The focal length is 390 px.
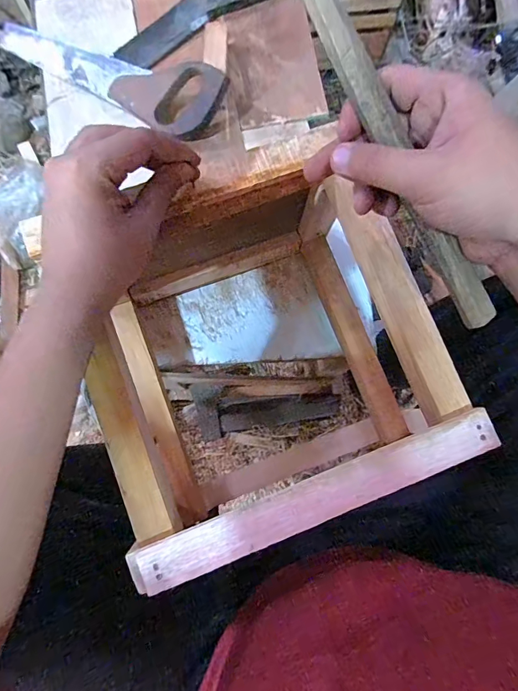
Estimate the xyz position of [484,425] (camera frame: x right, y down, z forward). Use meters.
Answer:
(0.172, 0.062, 0.302)

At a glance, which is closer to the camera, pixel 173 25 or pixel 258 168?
pixel 258 168

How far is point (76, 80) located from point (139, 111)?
0.117 meters

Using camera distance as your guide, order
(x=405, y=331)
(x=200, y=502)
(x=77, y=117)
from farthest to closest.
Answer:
1. (x=77, y=117)
2. (x=200, y=502)
3. (x=405, y=331)

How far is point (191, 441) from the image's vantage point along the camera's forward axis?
780 mm

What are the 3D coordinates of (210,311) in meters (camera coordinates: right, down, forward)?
(-0.062, -0.042, 0.508)

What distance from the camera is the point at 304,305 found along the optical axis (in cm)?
51.0

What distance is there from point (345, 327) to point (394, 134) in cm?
25.5

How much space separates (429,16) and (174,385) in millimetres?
1212

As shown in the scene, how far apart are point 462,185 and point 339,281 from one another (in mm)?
258

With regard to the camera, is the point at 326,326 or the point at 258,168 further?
the point at 326,326

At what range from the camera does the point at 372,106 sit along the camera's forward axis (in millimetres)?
237

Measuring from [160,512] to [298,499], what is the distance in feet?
0.334

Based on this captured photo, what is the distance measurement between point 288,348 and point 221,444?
35.5 cm

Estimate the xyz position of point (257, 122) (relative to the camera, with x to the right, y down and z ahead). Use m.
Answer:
(-0.002, -0.322, 0.577)

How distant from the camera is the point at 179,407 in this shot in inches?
30.87

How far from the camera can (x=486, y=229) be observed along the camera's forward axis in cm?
22.6

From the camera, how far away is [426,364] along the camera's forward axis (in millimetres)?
314

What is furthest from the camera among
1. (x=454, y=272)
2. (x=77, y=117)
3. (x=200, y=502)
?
(x=77, y=117)

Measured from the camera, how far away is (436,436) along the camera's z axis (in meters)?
0.296

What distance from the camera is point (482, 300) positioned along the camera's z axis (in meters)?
0.264

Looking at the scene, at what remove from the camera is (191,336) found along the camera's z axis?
497 millimetres
